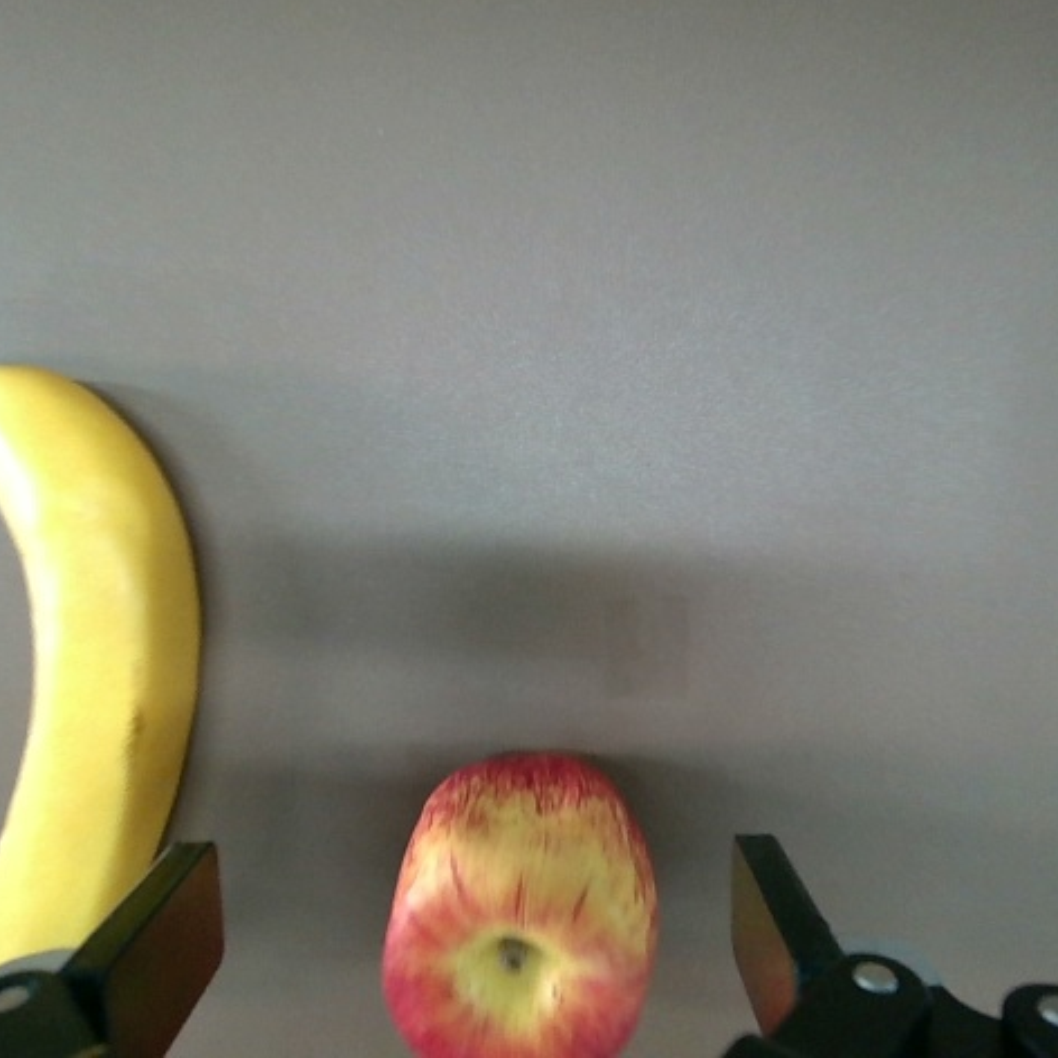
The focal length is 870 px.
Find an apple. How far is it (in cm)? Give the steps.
Location: (518, 915)
Edge pixels: (393, 905), (657, 905)
Size in pixels = 657 − 393 = 264 px
Real size ≈ 6.2 cm
Depth = focal length × real size ÷ size in pixels = 870 × 6.2 ÷ 264 = 20.4 cm
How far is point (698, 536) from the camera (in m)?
0.24
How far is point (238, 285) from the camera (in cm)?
24.8
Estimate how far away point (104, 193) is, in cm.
24.9
